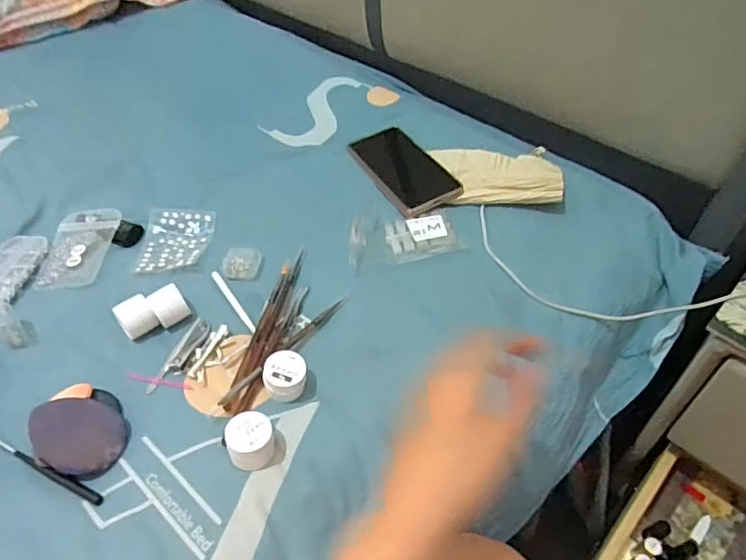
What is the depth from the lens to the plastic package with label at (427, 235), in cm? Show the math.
Edges: (386, 245), (455, 231)
Actual size parallel to the image plane ~ 7.4 cm
Apparent size = sqrt((455 - 386)**2 + (245 - 231)**2) = 70 px
Focal length ~ 530 px
Depth = focal length * actual size / apparent size = 530 * 7.4 / 70 = 56.0 cm
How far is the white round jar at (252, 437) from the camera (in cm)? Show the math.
Edges: (249, 411), (249, 472)
Actual size parallel to the image plane ~ 4.6 cm
Apparent size = 472 - 411 = 61 px
Depth = focal length * actual size / apparent size = 530 * 4.6 / 61 = 40.0 cm
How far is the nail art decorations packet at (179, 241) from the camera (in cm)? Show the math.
Edges: (134, 272), (215, 213)
Actual size parallel to the image plane ~ 10.7 cm
Apparent size = sqrt((215 - 134)**2 + (272 - 213)**2) = 100 px
Depth = focal length * actual size / apparent size = 530 * 10.7 / 100 = 56.7 cm
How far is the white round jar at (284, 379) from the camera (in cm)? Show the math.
Edges: (284, 350), (284, 402)
Actual size parallel to the image plane ~ 4.3 cm
Apparent size = 402 - 350 = 52 px
Depth = focal length * actual size / apparent size = 530 * 4.3 / 52 = 43.8 cm
